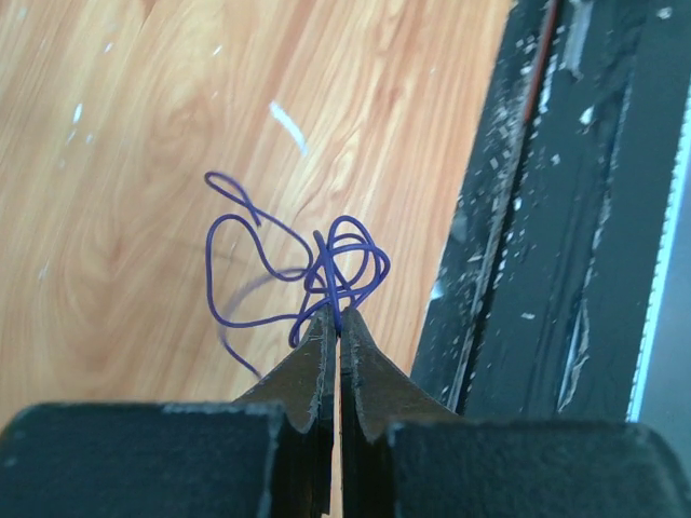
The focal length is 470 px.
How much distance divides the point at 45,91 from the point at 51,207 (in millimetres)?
58

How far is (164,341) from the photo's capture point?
0.770 ft

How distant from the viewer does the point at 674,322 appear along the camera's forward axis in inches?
12.79

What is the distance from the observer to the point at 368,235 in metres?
0.269

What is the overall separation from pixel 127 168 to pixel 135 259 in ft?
0.152

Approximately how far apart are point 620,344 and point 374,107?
22.4 centimetres

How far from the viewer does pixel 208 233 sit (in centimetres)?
24.5

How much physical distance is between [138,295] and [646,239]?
1.070ft

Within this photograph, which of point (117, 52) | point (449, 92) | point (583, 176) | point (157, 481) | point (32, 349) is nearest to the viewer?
point (157, 481)

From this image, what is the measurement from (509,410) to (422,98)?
199mm

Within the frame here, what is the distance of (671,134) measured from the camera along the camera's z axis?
13.28 inches

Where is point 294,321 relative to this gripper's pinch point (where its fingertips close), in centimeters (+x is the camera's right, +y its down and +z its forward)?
(-2.6, 1.5, 10.5)

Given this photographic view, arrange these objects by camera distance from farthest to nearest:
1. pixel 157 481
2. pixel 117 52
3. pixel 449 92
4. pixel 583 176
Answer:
pixel 583 176 → pixel 449 92 → pixel 117 52 → pixel 157 481

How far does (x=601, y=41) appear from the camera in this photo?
32.9 centimetres

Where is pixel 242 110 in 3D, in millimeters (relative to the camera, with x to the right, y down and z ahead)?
(-56, -81, 255)

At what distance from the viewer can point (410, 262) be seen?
0.277 m

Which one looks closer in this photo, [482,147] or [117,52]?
[117,52]

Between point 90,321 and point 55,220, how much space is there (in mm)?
52

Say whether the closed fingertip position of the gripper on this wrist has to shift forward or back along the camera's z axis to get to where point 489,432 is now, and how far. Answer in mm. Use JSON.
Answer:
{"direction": "back", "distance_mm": 116}

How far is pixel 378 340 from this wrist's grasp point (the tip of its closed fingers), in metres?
0.123

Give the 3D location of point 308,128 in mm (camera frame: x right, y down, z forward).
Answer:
(-21, -74, 265)

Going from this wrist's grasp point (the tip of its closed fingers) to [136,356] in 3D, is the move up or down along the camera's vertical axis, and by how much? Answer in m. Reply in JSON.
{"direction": "down", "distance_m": 0.030}

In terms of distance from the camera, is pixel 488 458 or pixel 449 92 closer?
pixel 488 458

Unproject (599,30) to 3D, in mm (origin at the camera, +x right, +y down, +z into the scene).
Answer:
(180, -162, 329)

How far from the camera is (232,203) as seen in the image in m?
0.250

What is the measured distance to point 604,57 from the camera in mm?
328

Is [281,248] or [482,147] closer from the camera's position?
[281,248]
